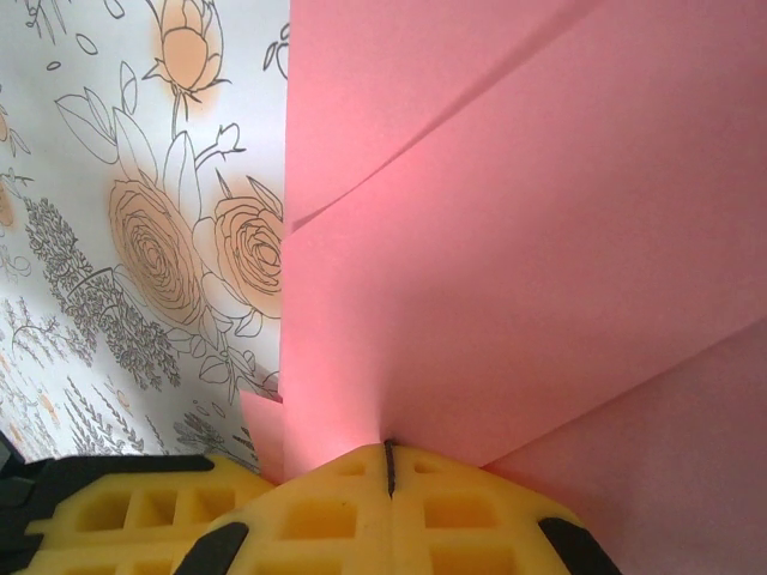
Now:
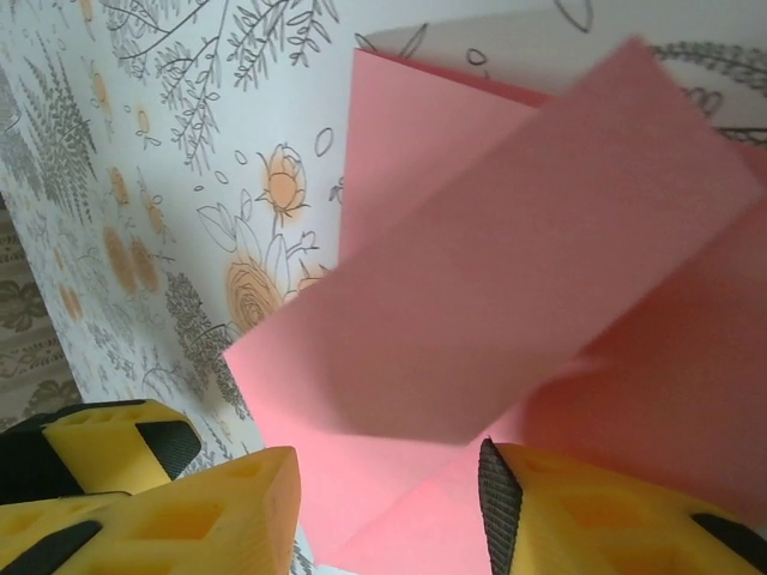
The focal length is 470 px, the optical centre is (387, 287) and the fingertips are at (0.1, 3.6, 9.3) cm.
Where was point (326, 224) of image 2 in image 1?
[258, 110]
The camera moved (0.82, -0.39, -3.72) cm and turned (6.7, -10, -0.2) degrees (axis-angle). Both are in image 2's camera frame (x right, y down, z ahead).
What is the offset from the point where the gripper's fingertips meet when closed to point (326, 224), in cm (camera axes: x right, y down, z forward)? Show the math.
Match in image 1: (258, 110)
Lens distortion: small
Corrected for the turn = (258, 110) rotated by (-6.7, 10, 0.2) degrees = (347, 175)
Disparity in y = 175 - 224 = -49 px
Pixels from centre = 175 - 287 = -112 px
Depth = (focal length * move down - pixels from centre * move ahead) / disparity = (470 * (-0.39) - (-112) * (-3.72)) / (-49) = (-183.3 - 416.64) / (-49) = -599.94 / (-49) = 12.2 cm
Right of the camera = (x - centre x) * depth / focal length = (326 - 387) * 12.2 / 470 = -1.6 cm
Down from the camera = (y - centre y) * depth / focal length = (224 - 287) * 12.2 / 470 = -1.6 cm
Offset = (right, down, depth) - fingertips = (-1.6, -1.6, 12.2) - (0.1, 3.6, 9.3) = (-1.7, -5.2, 2.9) cm
Between the fingers? no
